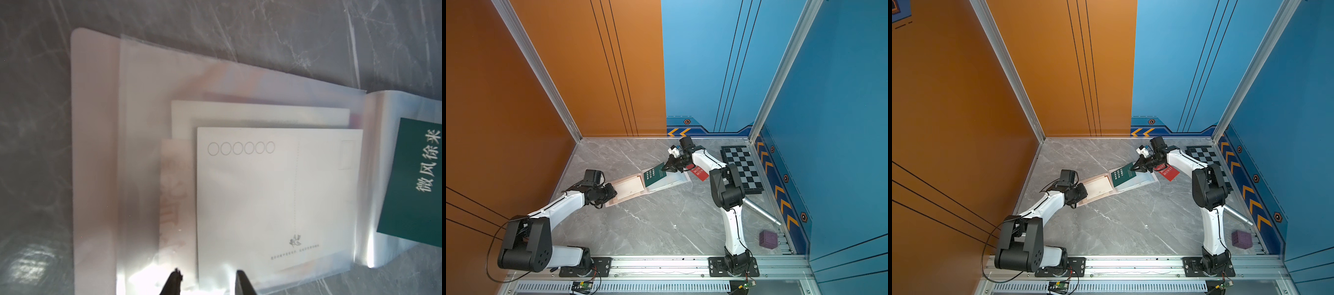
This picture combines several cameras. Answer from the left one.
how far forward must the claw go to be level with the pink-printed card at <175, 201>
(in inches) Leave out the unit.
1.4
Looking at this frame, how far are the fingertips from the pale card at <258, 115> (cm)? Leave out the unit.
9.5
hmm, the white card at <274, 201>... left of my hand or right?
right
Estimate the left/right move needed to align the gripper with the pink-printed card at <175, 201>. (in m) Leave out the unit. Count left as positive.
0.019
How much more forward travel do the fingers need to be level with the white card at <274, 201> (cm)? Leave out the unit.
5.1
